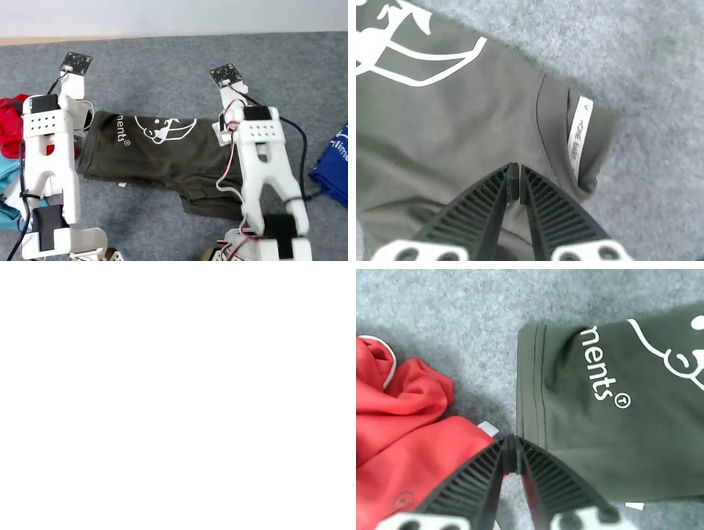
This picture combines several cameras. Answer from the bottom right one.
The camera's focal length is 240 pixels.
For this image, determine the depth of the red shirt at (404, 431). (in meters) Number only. 0.163
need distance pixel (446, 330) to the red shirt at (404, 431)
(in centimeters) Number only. 9.6
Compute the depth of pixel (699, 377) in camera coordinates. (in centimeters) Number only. 18.7
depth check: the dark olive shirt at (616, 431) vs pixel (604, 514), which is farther dark olive shirt at (616, 431)
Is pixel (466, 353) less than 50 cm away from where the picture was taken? Yes.
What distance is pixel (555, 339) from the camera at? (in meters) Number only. 0.201
